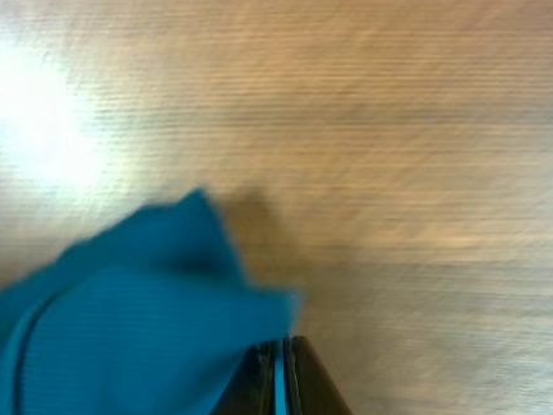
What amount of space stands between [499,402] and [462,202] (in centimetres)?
8.0

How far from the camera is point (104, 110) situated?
0.163 meters

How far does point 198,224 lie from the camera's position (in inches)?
6.24

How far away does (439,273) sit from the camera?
0.512 feet

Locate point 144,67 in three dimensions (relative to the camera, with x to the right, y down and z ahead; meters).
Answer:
(-0.050, -0.054, 0.159)

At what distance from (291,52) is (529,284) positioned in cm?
12.4

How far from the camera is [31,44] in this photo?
16.3 cm

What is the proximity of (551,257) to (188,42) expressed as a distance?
0.158 metres

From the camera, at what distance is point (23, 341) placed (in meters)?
0.163

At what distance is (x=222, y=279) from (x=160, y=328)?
0.097 feet

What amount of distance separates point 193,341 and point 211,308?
1.5 centimetres

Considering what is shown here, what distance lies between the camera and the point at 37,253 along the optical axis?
0.566 ft

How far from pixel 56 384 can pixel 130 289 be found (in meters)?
0.050

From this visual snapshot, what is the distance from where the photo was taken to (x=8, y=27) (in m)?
0.163

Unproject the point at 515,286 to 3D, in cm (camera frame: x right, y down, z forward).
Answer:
(9.0, 3.0, 15.3)

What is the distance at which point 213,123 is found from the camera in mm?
159

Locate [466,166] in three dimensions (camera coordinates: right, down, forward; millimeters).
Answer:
(70, -15, 151)

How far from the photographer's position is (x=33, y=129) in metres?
0.167
